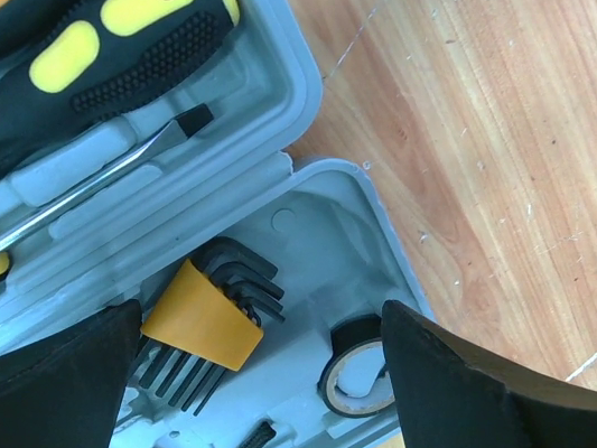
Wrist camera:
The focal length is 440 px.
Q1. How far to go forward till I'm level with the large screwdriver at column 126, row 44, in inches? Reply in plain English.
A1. Around 0.8 inches forward.

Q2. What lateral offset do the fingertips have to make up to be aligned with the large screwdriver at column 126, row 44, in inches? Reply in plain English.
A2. For the large screwdriver at column 126, row 44: 1.1 inches to the left.

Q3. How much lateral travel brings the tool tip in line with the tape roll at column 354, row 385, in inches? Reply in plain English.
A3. 1.5 inches to the right.

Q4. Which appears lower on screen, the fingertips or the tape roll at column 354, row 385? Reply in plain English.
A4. In the camera image, the tape roll at column 354, row 385 appears lower than the fingertips.

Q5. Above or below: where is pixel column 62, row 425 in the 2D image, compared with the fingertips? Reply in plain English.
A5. Pixel column 62, row 425 appears below the fingertips in the 2D image.

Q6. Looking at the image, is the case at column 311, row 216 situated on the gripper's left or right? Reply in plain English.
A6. Looks like right.

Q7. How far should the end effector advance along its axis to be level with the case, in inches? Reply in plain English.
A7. About 0.9 inches.

